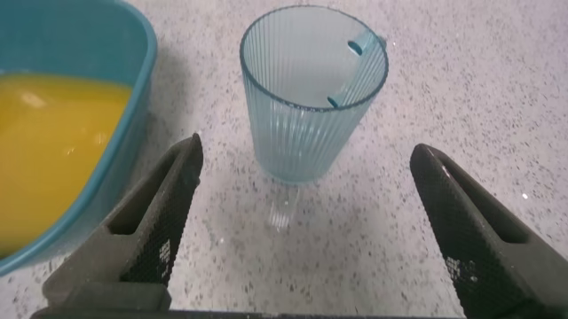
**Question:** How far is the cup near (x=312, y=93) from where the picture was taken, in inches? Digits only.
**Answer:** 9.3

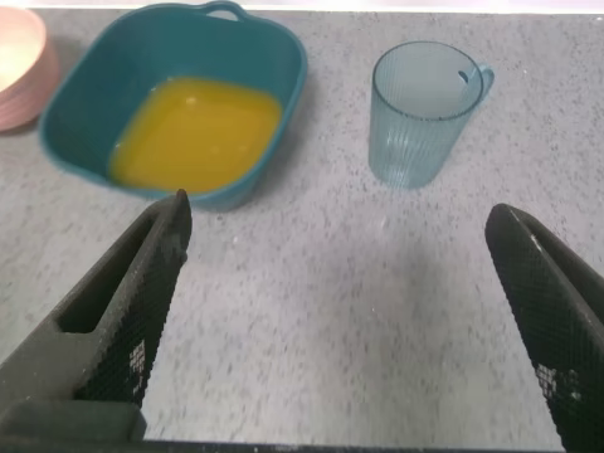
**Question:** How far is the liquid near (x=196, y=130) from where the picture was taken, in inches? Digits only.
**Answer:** 17.4

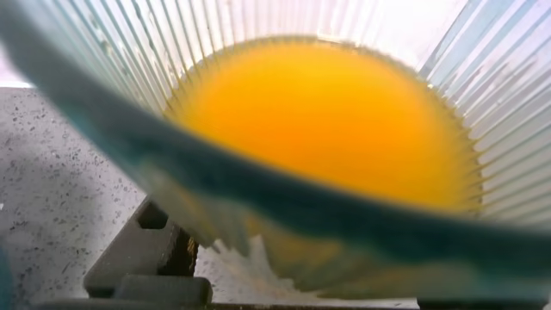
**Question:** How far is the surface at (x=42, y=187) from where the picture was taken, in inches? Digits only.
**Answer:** 8.2

